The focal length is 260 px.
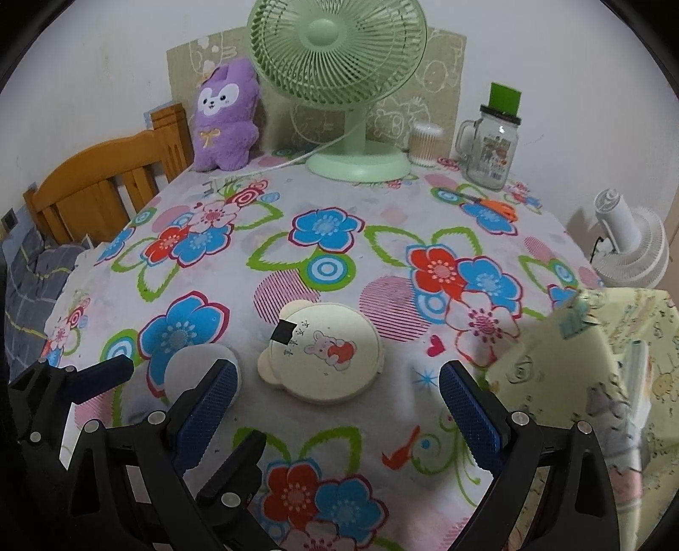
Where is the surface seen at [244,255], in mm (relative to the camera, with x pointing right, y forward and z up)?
(-89, 239, 33)

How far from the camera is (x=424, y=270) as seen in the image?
0.227 meters

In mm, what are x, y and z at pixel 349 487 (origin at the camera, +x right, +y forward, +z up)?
(7, 113, -108)

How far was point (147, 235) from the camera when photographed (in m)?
0.275

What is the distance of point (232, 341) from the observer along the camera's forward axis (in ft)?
0.578

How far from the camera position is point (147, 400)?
0.138 m

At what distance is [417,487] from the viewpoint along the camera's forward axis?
0.111 m

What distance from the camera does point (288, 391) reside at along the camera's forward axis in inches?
5.86

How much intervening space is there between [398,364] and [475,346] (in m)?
0.063

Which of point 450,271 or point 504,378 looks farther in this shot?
point 450,271

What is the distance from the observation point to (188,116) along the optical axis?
1.320ft

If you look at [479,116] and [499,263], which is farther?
[479,116]

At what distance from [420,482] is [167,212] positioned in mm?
416

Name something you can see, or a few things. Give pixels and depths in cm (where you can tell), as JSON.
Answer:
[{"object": "table", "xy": [127, 254], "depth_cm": 24.9}, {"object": "bear mirror", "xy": [324, 356]}, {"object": "yellow bin", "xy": [594, 381]}]

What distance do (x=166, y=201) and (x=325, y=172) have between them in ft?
0.845

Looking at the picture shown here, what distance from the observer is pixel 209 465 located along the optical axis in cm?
11.6

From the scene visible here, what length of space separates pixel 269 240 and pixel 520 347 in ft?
0.767
